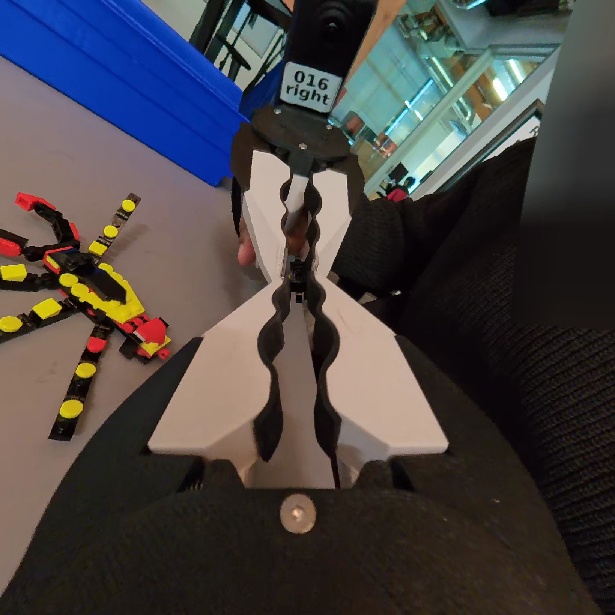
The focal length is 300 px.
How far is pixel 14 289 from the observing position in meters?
0.160

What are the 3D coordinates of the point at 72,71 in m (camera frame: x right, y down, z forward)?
(-0.243, -0.244, 0.311)

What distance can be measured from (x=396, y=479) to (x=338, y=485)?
0.203m

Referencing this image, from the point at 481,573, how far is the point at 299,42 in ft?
0.810

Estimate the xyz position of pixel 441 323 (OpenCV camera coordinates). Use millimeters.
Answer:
(127, 16, 287)

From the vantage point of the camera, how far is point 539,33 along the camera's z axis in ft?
8.860

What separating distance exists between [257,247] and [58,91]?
348 mm

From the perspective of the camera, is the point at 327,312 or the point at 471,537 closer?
the point at 471,537

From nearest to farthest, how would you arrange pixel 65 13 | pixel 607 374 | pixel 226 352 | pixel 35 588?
1. pixel 35 588
2. pixel 226 352
3. pixel 607 374
4. pixel 65 13

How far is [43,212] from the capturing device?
0.188 metres

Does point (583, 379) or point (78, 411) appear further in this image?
point (583, 379)

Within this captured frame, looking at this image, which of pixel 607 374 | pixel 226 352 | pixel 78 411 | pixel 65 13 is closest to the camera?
pixel 226 352

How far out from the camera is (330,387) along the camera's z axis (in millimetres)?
78

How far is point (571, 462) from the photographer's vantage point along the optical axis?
17.4 centimetres

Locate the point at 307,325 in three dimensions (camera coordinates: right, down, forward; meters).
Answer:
(0.001, 0.026, 0.423)

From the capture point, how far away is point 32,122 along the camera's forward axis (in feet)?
0.854

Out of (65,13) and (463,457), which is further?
(65,13)

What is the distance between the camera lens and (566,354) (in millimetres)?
194

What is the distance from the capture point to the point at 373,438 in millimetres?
66

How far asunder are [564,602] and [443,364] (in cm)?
24.2

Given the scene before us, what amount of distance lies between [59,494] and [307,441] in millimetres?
196

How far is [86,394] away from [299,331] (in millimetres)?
212

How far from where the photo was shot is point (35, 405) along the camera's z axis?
0.444 ft
